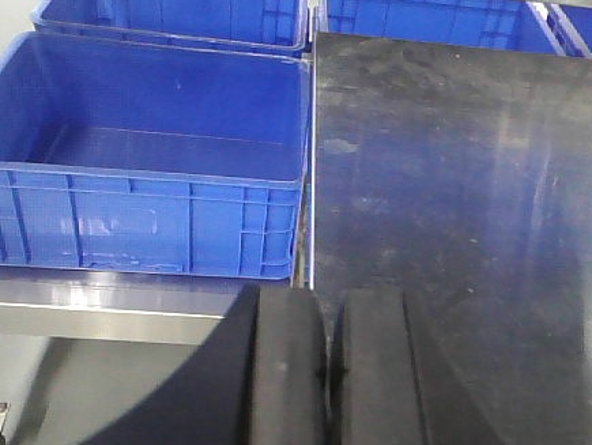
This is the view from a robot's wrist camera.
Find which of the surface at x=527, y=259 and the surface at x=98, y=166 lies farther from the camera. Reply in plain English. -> the surface at x=98, y=166
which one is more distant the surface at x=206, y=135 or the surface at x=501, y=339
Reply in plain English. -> The surface at x=206, y=135, I'd say.
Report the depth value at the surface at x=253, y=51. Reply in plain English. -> 1.049 meters.
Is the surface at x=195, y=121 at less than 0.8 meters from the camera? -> no
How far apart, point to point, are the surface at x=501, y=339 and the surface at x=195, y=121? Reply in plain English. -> I get 0.878 meters.
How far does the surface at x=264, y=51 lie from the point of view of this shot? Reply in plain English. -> Maybe 1.047 meters.
